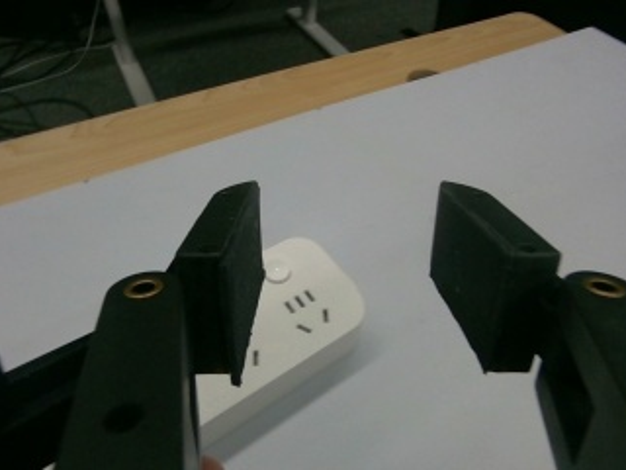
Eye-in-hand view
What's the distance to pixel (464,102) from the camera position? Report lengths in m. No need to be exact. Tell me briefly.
Roughly 0.41m from the viewpoint.

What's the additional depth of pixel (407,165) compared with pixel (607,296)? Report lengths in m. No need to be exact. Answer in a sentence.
Pixel (407,165) sits 0.28m further back.

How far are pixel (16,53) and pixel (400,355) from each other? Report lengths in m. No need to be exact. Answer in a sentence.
I get 1.94m.

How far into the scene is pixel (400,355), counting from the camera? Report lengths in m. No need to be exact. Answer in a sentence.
It's roughly 0.25m from the lens.

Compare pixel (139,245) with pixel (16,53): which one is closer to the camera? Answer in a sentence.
Pixel (139,245) is closer.

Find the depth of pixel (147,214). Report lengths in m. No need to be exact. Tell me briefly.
About 0.30m.

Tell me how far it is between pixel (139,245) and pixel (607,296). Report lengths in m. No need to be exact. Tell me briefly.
~0.27m

